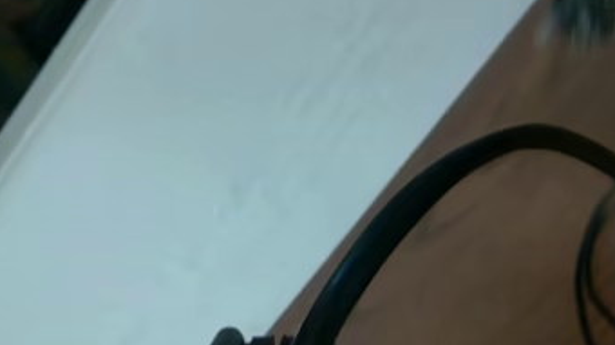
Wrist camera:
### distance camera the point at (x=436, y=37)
Roughly 25 in.

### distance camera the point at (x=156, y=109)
Roughly 23 in.

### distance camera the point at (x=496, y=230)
Roughly 21 in.

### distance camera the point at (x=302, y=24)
Roughly 23 in.

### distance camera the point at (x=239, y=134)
Roughly 24 in.

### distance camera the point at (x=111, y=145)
Roughly 23 in.

